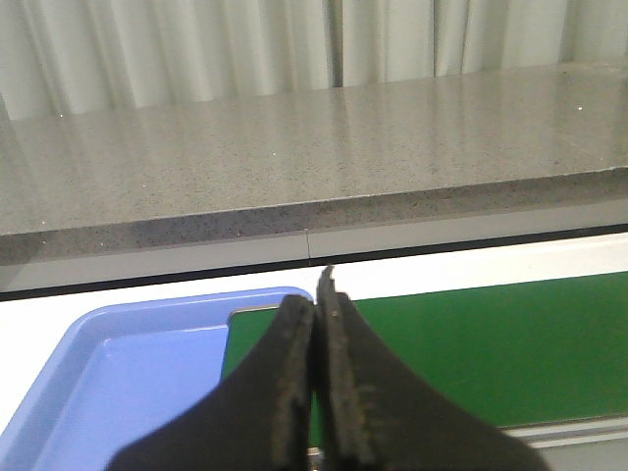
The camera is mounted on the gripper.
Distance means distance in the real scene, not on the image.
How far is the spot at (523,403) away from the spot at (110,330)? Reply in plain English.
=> That's roughly 16.4 inches.
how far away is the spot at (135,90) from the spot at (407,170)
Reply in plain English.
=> Somewhere around 30.5 inches.
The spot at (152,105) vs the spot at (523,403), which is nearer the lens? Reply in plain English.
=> Should be the spot at (523,403).
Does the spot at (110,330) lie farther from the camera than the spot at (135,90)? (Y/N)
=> N
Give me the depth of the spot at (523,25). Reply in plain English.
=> Looks like 45.5 inches.
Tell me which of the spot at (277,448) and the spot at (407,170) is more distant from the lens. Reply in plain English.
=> I think the spot at (407,170).
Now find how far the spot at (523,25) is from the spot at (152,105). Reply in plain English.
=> My estimate is 35.9 inches.
